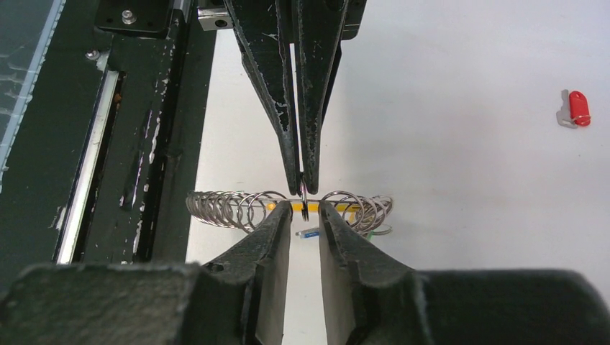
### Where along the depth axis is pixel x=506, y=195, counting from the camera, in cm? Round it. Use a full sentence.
The depth of pixel x=506, y=195 is 31 centimetres.

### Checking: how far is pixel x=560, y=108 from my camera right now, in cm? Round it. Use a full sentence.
In this image, the depth of pixel x=560, y=108 is roughly 36 centimetres.

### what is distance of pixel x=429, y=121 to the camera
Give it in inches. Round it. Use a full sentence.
In this image, the depth of pixel x=429, y=121 is roughly 13 inches.

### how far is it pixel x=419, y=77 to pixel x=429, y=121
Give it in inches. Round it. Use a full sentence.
The actual distance between pixel x=419, y=77 and pixel x=429, y=121 is close to 2 inches.

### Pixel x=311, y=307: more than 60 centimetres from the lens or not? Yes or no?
No.

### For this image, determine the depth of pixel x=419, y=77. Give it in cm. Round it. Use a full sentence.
The camera sees pixel x=419, y=77 at a depth of 35 centimetres.

